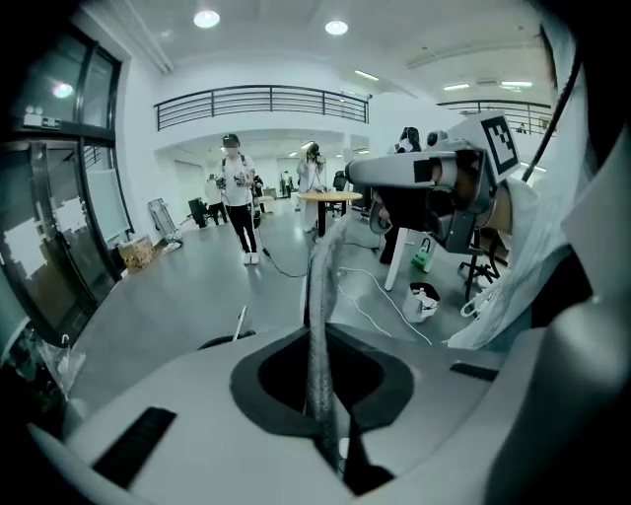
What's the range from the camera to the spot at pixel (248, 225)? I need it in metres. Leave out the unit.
1.771
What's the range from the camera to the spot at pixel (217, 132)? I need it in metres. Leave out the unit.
2.683
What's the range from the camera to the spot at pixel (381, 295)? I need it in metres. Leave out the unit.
1.371
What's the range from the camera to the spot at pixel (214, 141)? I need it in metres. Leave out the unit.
3.169
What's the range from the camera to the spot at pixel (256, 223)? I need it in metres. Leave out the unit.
1.885
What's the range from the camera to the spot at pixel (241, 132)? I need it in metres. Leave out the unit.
3.020
